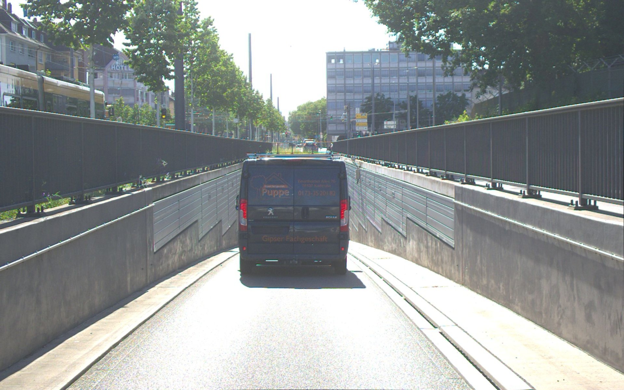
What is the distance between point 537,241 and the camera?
12152 mm

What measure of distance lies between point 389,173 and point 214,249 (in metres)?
9.17

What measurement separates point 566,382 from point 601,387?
13.3 inches

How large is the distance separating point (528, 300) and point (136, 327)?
14.6 feet

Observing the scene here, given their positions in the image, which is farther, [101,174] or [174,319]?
[101,174]

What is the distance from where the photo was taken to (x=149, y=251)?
53.3 feet

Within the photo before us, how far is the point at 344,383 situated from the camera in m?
8.63

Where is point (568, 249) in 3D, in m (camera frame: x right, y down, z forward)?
(2.51, 0.56, 10.79)

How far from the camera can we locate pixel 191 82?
125 feet

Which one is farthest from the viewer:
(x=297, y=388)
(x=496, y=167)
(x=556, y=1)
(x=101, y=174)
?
(x=556, y=1)

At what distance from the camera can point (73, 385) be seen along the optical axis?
823cm

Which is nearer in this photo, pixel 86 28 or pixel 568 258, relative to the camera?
pixel 568 258

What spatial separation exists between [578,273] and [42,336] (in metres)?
4.91

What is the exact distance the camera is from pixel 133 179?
16362 millimetres

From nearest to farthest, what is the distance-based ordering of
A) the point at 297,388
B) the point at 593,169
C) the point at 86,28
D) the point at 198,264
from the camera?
1. the point at 297,388
2. the point at 593,169
3. the point at 86,28
4. the point at 198,264

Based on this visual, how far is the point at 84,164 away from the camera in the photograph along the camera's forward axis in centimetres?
1288

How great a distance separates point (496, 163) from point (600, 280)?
6.65 m

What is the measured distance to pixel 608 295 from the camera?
30.6 ft

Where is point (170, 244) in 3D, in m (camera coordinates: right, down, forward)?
(-2.35, 0.90, 18.82)

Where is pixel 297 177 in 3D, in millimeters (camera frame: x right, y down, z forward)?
(-217, -239, 19731)

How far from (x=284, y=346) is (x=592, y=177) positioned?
133 inches

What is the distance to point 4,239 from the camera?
8.59m

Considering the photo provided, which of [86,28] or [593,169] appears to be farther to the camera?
[86,28]
